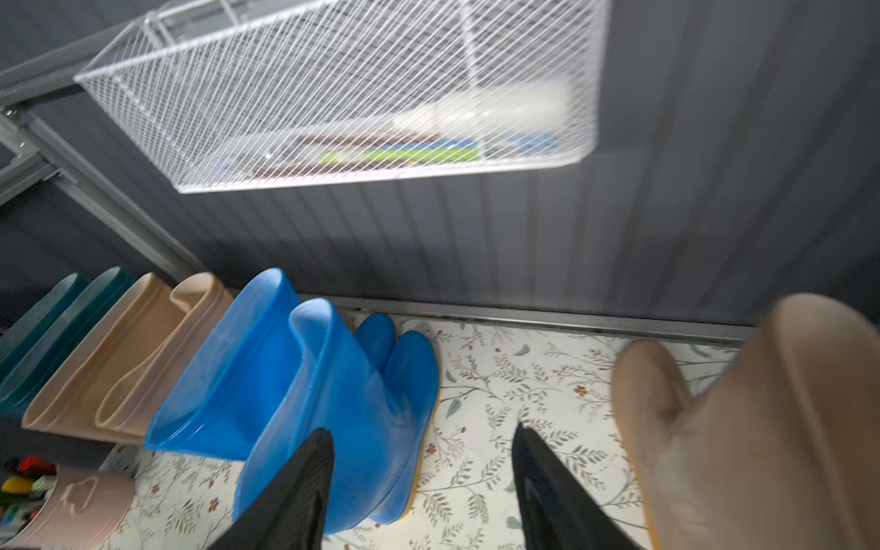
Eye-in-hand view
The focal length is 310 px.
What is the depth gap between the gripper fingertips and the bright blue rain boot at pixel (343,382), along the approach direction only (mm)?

130 millimeters in the pointing direction.

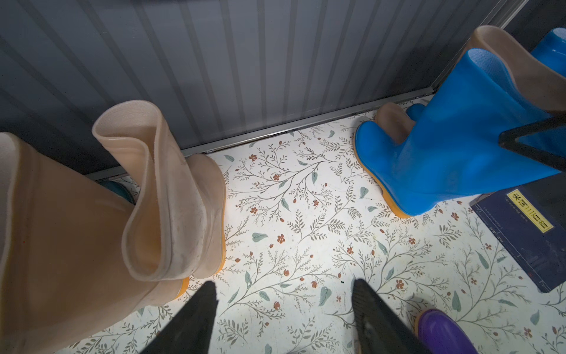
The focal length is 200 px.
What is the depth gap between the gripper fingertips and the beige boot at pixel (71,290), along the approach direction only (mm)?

43 millimeters in the pointing direction.

